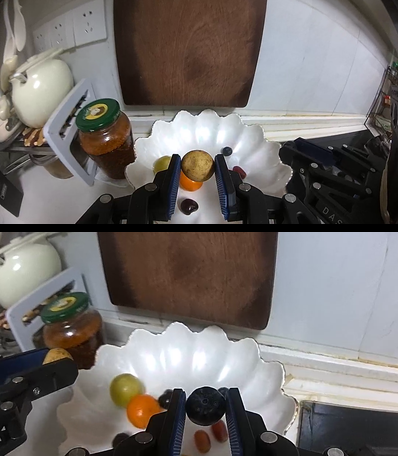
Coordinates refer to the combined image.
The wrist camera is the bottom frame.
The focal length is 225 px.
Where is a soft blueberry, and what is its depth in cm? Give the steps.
Pixel: (205, 405)
Opposite edges: (205, 386), (205, 426)
Size in pixels = 426 - 386 = 40 px
Physical size: about 2.2 cm
Distance = focal length * physical size / size in pixels = 225 * 2.2 / 40 = 12.4 cm
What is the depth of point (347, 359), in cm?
30.1
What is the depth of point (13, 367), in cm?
11.4
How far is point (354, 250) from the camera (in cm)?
21.8
